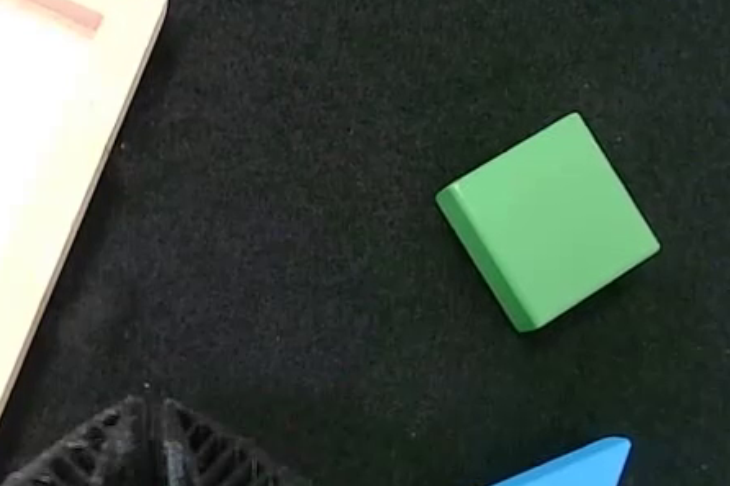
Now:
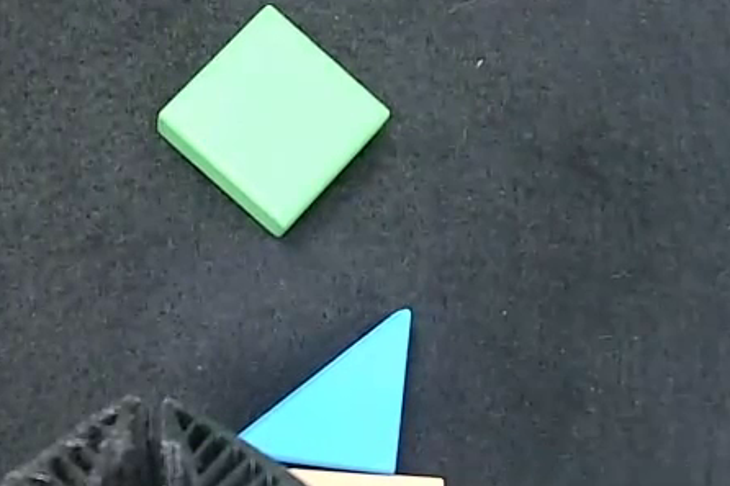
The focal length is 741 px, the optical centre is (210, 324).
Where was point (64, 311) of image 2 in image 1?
[306, 343]
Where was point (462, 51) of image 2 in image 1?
[725, 207]
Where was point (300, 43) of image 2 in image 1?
[596, 157]
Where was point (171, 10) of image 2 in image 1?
[473, 87]
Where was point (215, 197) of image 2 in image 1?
[469, 276]
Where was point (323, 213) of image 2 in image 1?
[564, 321]
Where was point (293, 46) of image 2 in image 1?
[589, 159]
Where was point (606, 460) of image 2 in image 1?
out of view
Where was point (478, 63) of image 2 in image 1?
out of view
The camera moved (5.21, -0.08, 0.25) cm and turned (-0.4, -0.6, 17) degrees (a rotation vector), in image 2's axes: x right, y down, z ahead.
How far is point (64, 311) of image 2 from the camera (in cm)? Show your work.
Same point in image 1: (306, 343)
Lens distortion: small
With the camera's turn undone = (306, 343) rotated by (0.4, 0.6, -17) degrees = (314, 308)
Disparity in x = 314 - 64 = 250 px
Pixels from centre = 314 - 210 = 104 px
Depth = (focal length * move right - pixels from centre * move ahead) / disparity = (741 * 5.21 - 104 * 0.25) / 250 = (3860.61 - 26) / 250 = 3834.61 / 250 = 15.3 cm
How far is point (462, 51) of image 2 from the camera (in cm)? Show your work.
Same point in image 1: (725, 207)
Lens distortion: small
With the camera's turn undone = (725, 207) rotated by (0.4, 0.6, -17) degrees = (679, 53)
Disparity in x = 679 - 462 = 217 px
Pixels from centre = 679 - 210 = 469 px
Depth = (focal length * move right - pixels from centre * move ahead) / disparity = (741 * 5.21 - 469 * 0.25) / 217 = (3860.61 - 117.25) / 217 = 3743.36 / 217 = 17.3 cm
